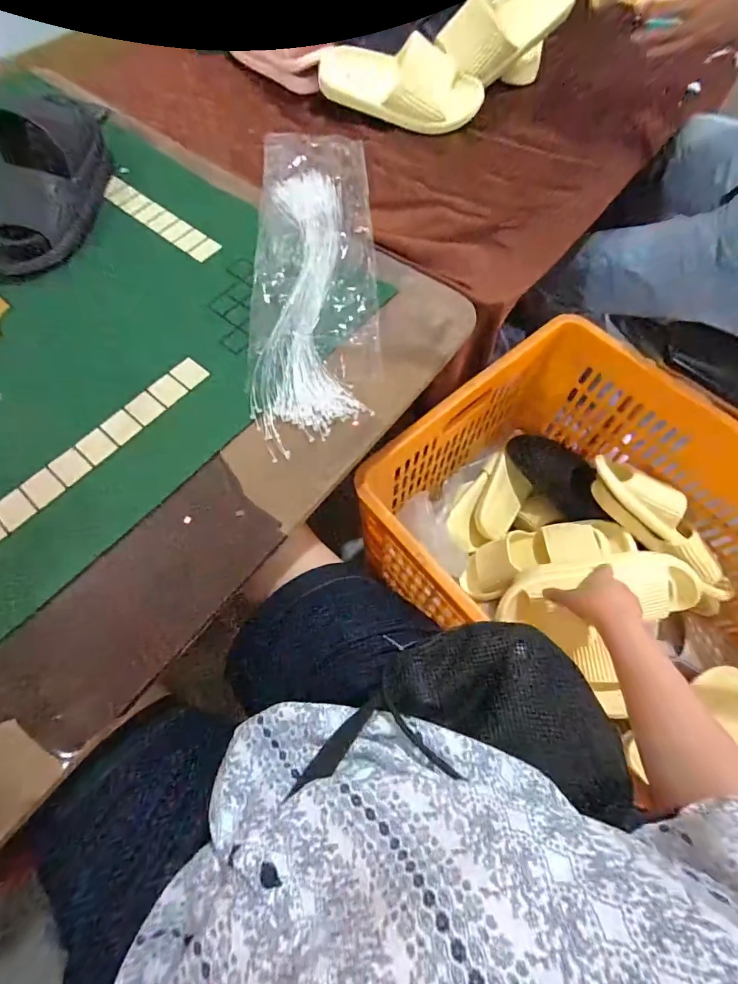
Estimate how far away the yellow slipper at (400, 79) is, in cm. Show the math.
Edge pixels: (326, 48), (480, 108)
Real size across the line of sight ≈ 26.8 cm
Size in the image = √((480 − 326)² + (108 − 48)²) = 165 px
Focal length ≈ 440 px
Depth = focal length × real size ÷ size in the image = 440 × 26.8 ÷ 165 = 71.5 cm
